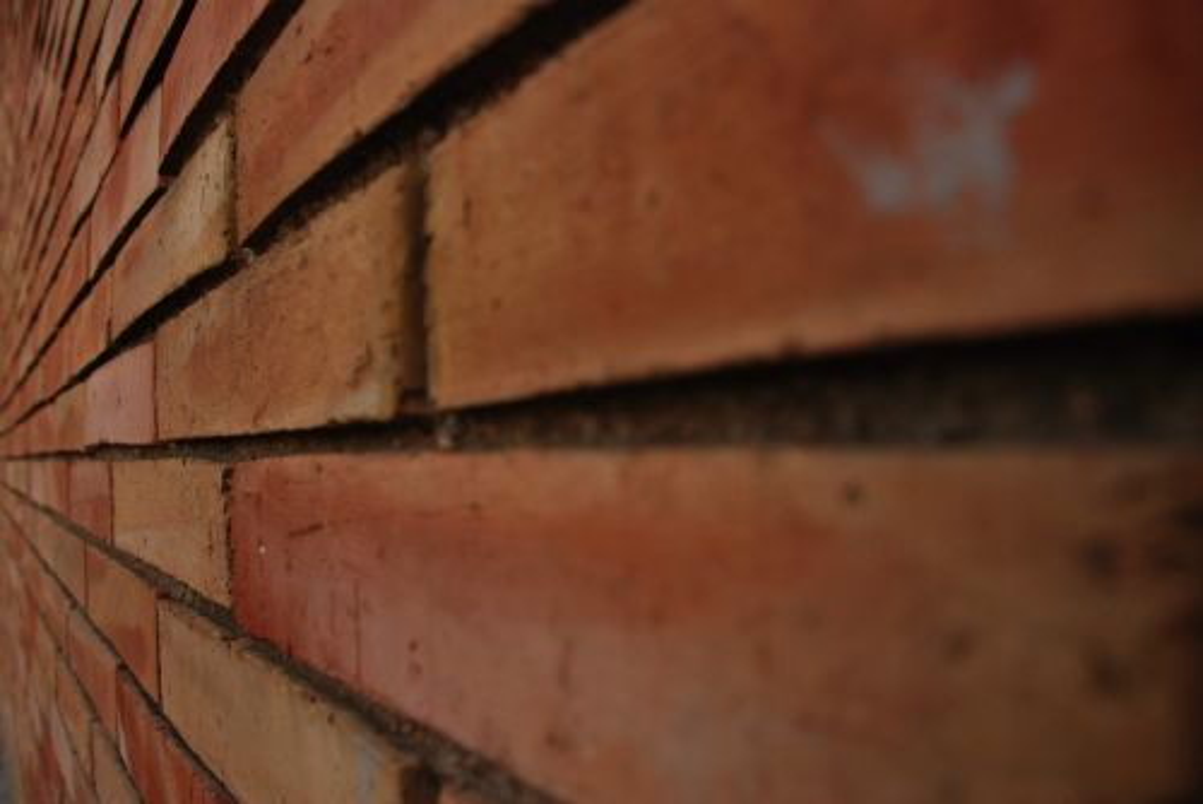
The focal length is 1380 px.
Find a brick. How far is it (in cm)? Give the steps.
Position in the image: (304, 330)
Edges: (162, 436), (407, 244)
Apparent size = sqrt((407 - 162)**2 + (436 - 244)**2) = 311 px
Real size ~ 11.5 cm
Distance = focal length * real size / apparent size = 1380 * 11.5 / 311 = 51.0 cm
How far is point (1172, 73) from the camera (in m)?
0.261
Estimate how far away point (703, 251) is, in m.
0.330
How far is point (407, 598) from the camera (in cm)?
45.0
